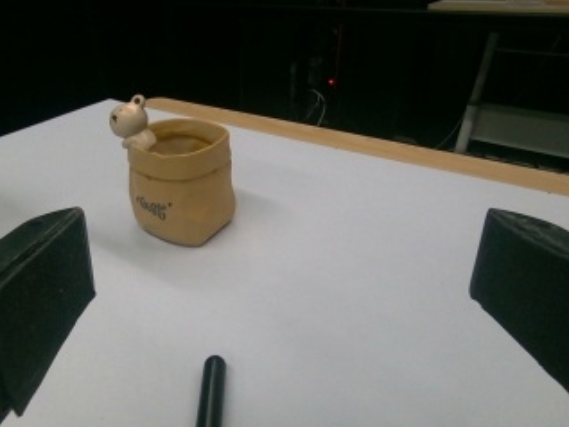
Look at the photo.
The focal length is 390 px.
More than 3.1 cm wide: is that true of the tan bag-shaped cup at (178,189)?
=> Yes
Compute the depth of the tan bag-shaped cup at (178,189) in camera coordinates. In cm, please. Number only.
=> 27.0
